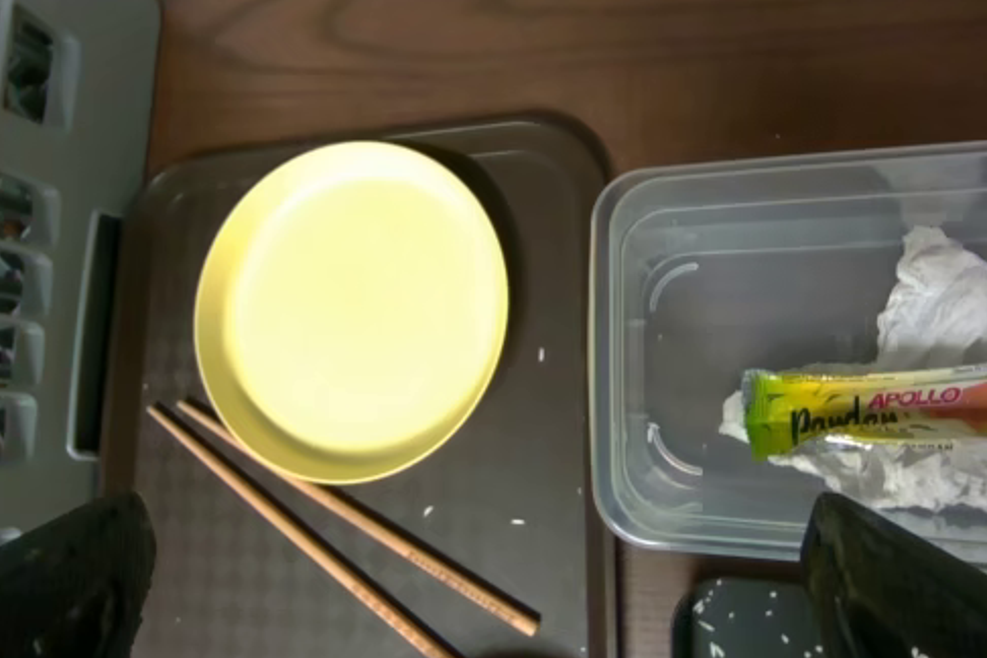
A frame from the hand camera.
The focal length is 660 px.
The distance from the fingertips to the chopstick @ column 301, row 537 is 29.5 centimeters.
Distance from the claw tips to the plate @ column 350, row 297 is estimated at 29.2 centimeters.
